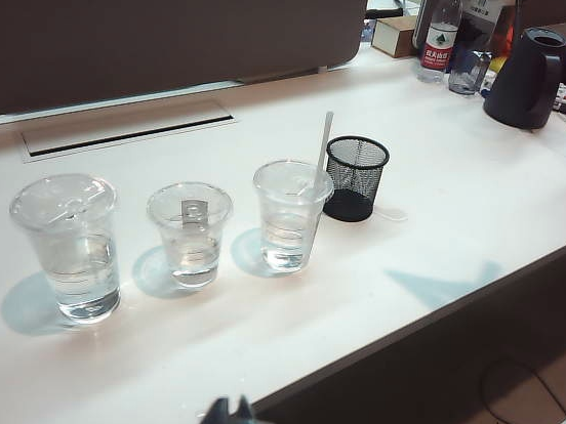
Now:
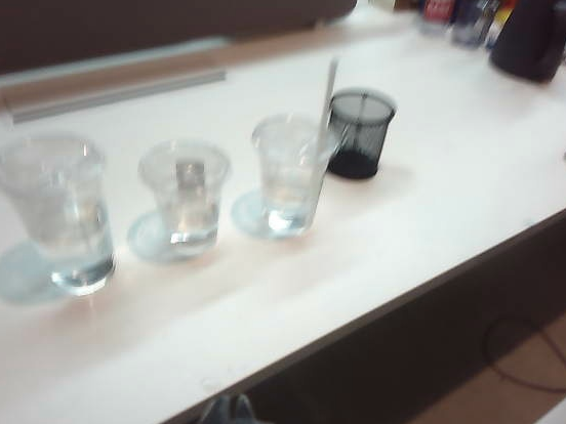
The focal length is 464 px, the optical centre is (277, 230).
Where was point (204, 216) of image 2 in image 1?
[206, 253]
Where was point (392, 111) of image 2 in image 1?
[386, 156]
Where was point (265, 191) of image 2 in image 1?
[264, 230]
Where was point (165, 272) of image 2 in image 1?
[167, 306]
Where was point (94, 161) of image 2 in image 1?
[107, 199]
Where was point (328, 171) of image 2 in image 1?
[324, 213]
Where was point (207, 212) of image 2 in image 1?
[209, 249]
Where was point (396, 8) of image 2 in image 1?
[396, 55]
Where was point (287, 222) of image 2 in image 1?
[284, 260]
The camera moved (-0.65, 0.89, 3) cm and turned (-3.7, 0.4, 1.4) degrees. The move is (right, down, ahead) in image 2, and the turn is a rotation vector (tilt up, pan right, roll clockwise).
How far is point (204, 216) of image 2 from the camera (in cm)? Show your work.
In image 1: (206, 253)
Lens distortion: small
Without the rotation = (206, 253) rotated by (3.7, -0.4, -1.4) degrees = (203, 225)
Shift in y = 225 - 216 = 9 px, too small to triangulate
Depth by eye ≈ 50.7 cm
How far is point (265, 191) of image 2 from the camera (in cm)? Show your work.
In image 1: (264, 230)
Lens distortion: small
Without the rotation = (264, 230) rotated by (3.7, -0.4, -1.4) degrees = (260, 200)
Shift in y = 200 - 191 = 9 px, too small to triangulate
Depth by eye ≈ 54.4 cm
